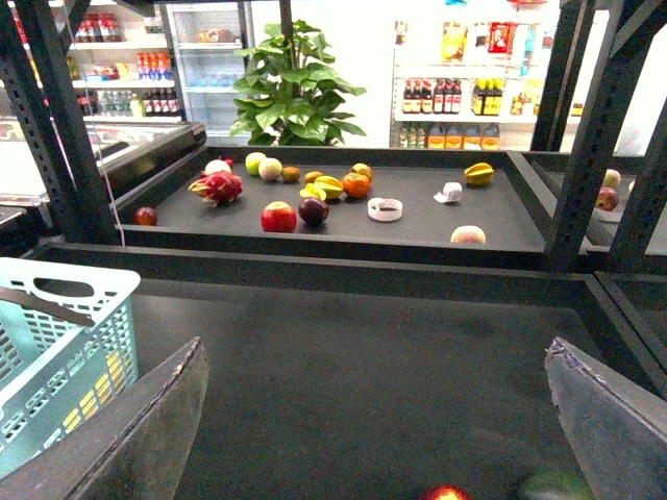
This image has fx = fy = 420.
Of the spot at pixel [357, 300] and the worktop at [376, 375], nearest the camera position is the worktop at [376, 375].
Out of the spot at pixel [44, 328] and the spot at pixel [537, 238], the one further from the camera is the spot at pixel [537, 238].
The distance from the spot at pixel [336, 382] to the worktop at [376, 375] is 2.7 inches.
Looking through the camera, the spot at pixel [336, 382] is about 26.0 inches away.
The distance from the camera to the spot at pixel [392, 434] is 22.9 inches.
The scene depth at the spot at pixel [297, 361] is 27.6 inches.
Measured in 3D, the distance from the spot at pixel [357, 300] to the spot at pixel [537, 238] is 21.3 inches.
The distance from the camera to the spot at pixel [348, 165] is 61.5 inches.
